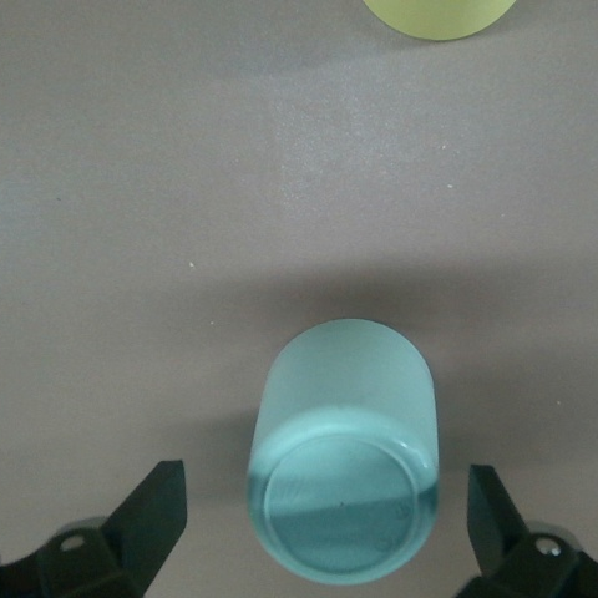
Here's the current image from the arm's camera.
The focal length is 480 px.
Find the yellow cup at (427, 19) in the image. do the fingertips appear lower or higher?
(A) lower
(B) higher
A
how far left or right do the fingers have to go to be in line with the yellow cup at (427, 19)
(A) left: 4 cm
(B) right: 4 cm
B
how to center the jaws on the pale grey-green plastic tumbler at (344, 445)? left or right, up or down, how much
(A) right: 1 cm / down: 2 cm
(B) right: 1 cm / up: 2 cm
B
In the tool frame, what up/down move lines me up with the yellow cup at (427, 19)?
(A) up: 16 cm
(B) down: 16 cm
A
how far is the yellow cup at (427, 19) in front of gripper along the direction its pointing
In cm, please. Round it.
4 cm
